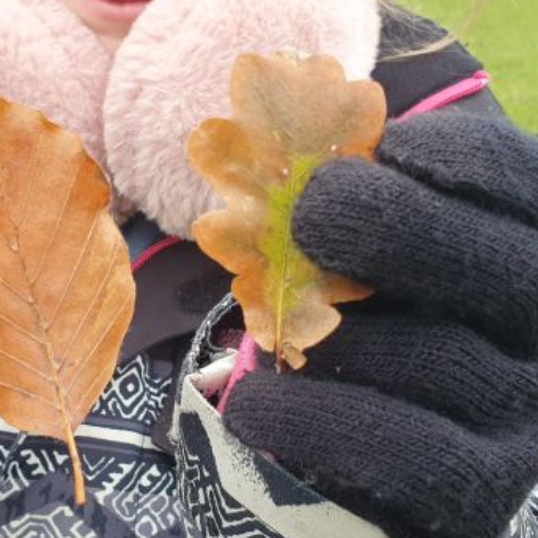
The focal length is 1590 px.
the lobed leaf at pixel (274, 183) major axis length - 63 mm
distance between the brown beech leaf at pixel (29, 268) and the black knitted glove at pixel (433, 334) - 89 mm
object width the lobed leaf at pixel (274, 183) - 35 mm
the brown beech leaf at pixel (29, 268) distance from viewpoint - 349 mm
